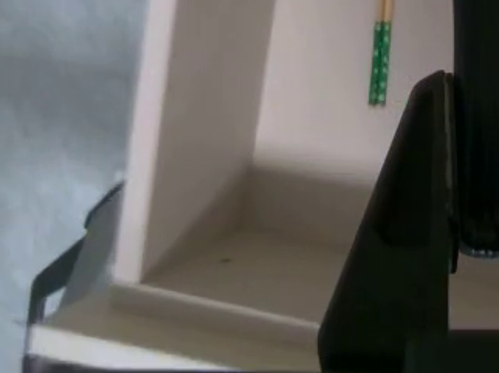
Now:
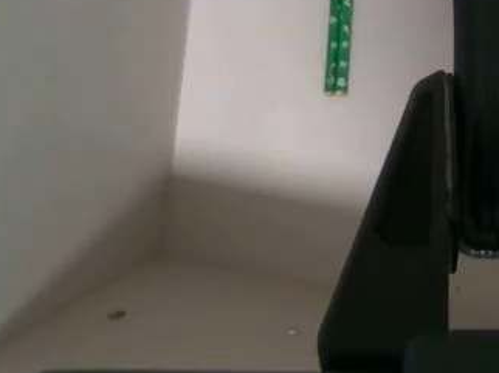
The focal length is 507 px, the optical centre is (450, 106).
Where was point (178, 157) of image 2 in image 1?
[257, 155]
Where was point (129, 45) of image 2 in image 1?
[235, 70]
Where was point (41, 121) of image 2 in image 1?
[187, 121]
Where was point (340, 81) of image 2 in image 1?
[380, 96]
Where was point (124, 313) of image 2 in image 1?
[230, 260]
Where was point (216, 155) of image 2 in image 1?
[285, 153]
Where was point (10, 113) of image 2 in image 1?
[174, 115]
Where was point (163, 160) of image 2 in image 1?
[246, 157]
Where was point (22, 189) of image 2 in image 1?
[175, 167]
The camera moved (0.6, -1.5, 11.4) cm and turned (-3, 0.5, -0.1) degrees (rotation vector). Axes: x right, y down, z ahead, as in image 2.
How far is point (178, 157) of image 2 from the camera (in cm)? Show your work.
Match in image 1: (257, 155)
Lens distortion: small
With the camera's turn undone = (257, 155) rotated by (3, -0.5, 0.1) degrees = (253, 128)
Disparity in x = 253 - 178 = 75 px
Pixels from centre = 253 - 450 = -197 px
Depth = (focal length * move right - pixels from centre * move ahead) / disparity = (507 * 0.6 - (-197) * 11.4) / 75 = (304.2 - (-2245.8)) / 75 = 2550 / 75 = 34.0 cm
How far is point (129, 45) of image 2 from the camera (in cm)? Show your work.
Match in image 1: (235, 70)
Lens distortion: small
With the camera's turn undone = (235, 70) rotated by (3, -0.5, 0.1) degrees = (229, 43)
Disparity in x = 229 - 129 = 100 px
Pixels from centre = 229 - 450 = -221 px
Depth = (focal length * move right - pixels from centre * move ahead) / disparity = (507 * 0.6 - (-221) * 11.4) / 100 = (304.2 - (-2519.4)) / 100 = 2823.6 / 100 = 28.2 cm
